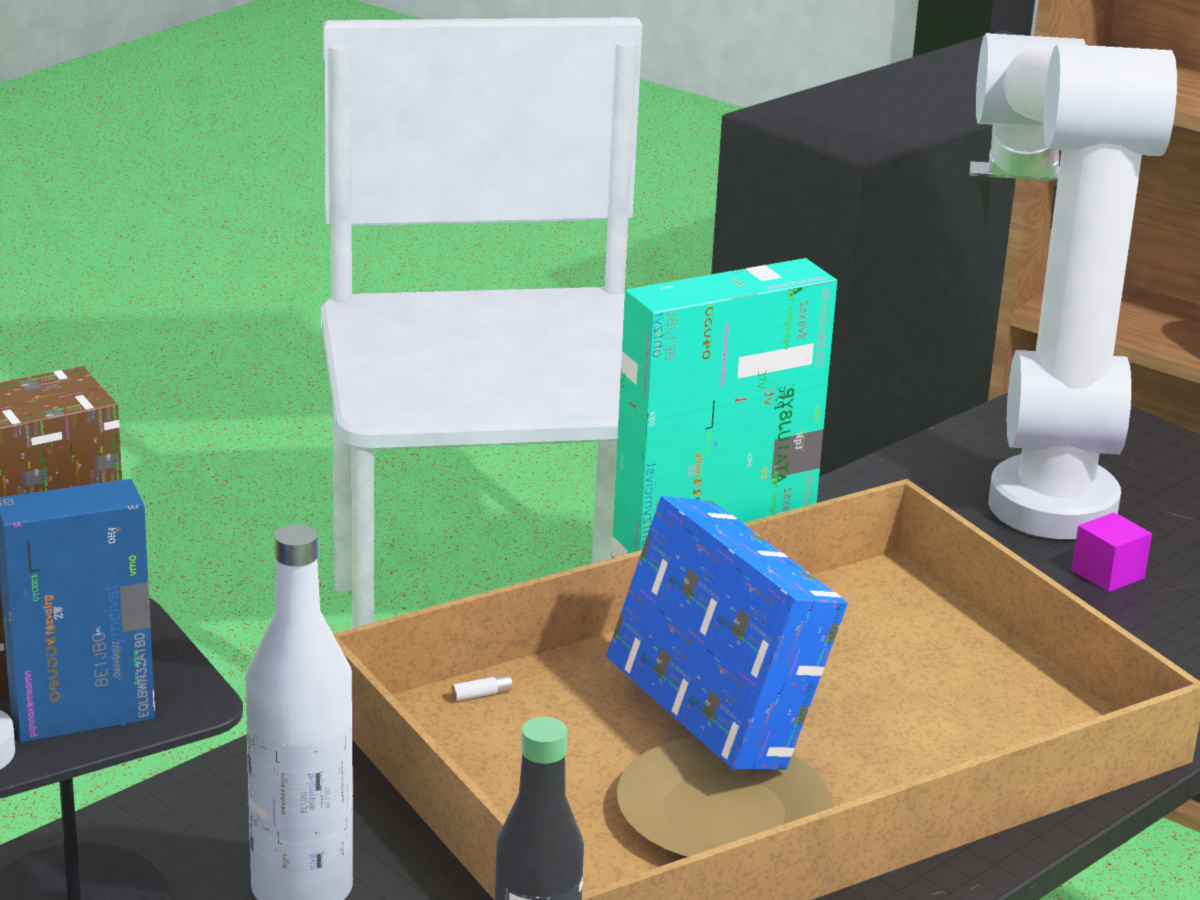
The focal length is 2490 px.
How far off is the box @ <725, 633> from whoever took this picture? Give it in meters.

1.98

how far between the surface at <67, 119> and the plate @ <712, 797>
Give it in meters.

3.66

how far the box @ <725, 633> from the bottle @ <299, 739>
Give it in meters.

0.39

